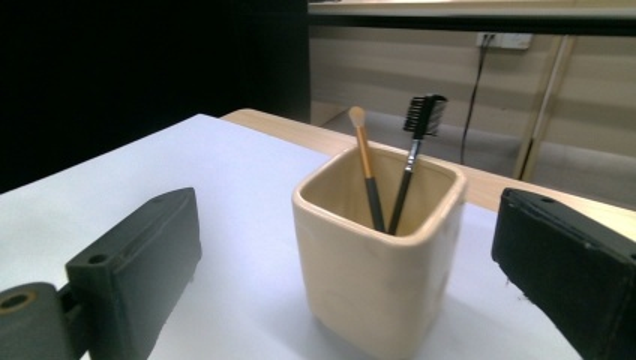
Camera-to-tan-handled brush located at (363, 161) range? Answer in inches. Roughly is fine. 9 in.
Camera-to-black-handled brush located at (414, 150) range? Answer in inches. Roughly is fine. 8 in.
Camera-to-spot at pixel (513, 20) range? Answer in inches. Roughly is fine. 32 in.
